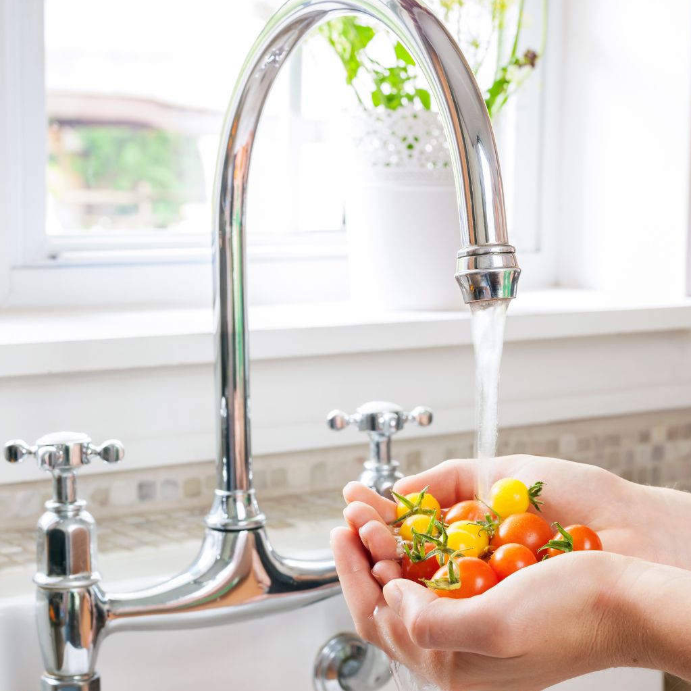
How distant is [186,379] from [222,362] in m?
0.23

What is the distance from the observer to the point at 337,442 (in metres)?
1.10

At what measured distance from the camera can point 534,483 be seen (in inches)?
33.6

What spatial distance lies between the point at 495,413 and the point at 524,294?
0.89 m

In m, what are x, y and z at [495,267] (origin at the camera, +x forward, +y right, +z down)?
(0.49, 0.07, -0.04)

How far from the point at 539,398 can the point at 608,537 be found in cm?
41

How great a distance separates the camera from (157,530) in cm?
102

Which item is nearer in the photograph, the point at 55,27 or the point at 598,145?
the point at 55,27

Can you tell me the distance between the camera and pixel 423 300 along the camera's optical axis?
121cm

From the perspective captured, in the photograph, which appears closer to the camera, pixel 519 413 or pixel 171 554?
pixel 171 554

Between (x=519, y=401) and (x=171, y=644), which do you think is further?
(x=519, y=401)

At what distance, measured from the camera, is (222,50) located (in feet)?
4.37

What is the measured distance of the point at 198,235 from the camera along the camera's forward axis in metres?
1.34

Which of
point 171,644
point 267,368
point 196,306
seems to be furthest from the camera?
point 196,306

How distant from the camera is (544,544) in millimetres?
754

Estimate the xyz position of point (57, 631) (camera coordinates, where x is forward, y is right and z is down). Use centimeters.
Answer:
(74, -21, 21)

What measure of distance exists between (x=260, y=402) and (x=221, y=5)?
1.88ft

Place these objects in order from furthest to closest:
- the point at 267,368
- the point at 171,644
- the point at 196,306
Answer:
the point at 196,306 > the point at 267,368 > the point at 171,644

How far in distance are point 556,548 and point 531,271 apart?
0.87m

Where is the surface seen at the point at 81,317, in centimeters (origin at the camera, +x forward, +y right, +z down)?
(112, -29, -3)

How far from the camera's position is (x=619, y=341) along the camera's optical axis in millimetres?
1270

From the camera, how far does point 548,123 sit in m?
1.52

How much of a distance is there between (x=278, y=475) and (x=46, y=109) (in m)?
0.51
